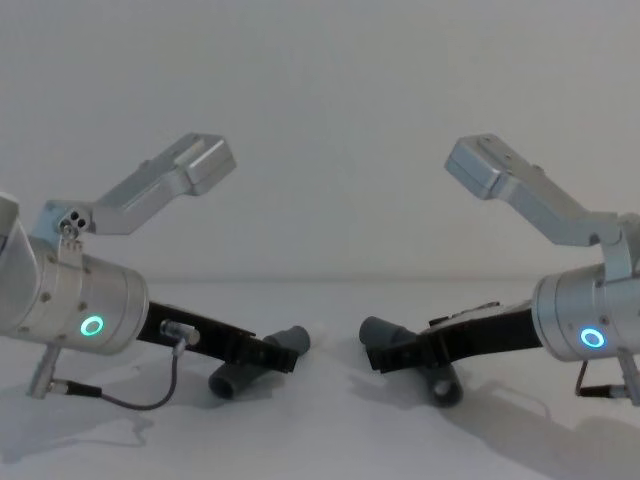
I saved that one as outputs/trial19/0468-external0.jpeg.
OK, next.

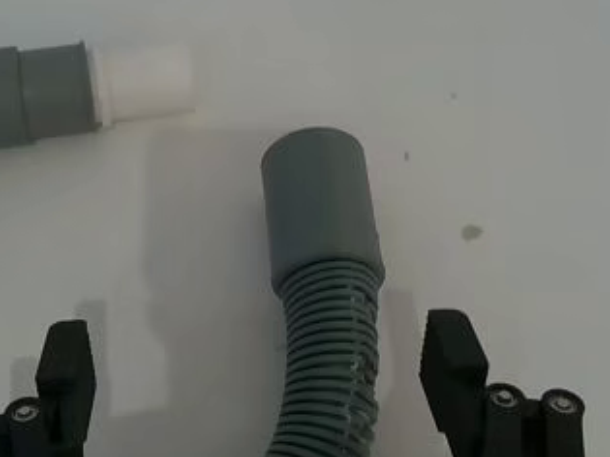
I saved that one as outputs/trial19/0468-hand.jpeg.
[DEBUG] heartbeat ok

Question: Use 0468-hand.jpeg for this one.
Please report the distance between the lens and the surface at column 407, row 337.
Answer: 17.7 cm.

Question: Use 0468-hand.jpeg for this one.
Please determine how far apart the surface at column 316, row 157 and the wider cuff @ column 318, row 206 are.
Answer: 1.3 cm.

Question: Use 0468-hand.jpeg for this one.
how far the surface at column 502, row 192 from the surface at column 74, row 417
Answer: 11.7 cm.

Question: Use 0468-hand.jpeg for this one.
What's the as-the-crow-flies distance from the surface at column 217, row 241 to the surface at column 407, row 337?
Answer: 5.0 cm.

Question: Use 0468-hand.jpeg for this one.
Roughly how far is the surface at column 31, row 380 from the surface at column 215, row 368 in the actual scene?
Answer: 4.1 cm.

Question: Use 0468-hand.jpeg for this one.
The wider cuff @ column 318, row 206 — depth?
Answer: 16.1 cm.

